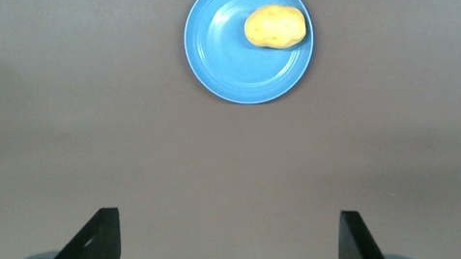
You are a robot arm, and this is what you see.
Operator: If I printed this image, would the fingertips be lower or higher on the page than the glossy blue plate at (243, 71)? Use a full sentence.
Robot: In the image, the fingertips appear lower than the glossy blue plate at (243, 71).
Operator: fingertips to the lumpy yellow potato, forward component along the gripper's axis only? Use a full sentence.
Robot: To be level with the lumpy yellow potato, the gripper must still advance 39.1 cm.
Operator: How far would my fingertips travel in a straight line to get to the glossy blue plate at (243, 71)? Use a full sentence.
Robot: The glossy blue plate lies roughly 43.6 cm from the fingertips.
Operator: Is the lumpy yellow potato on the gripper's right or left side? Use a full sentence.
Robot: Aligning the TCP with the lumpy yellow potato requires a shift to the right.
